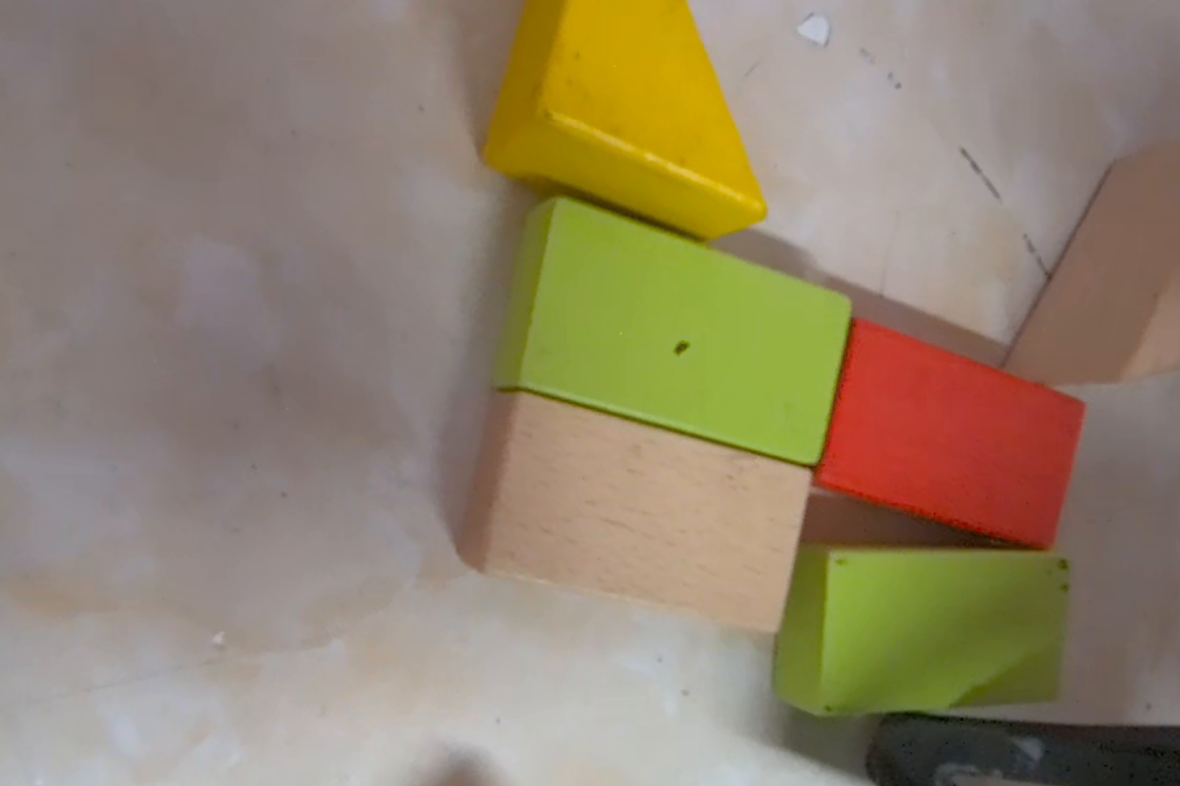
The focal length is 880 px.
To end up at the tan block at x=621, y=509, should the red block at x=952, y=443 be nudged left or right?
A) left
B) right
A)
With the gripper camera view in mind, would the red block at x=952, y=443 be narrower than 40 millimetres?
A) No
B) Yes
B)
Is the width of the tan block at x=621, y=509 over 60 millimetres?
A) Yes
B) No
B)
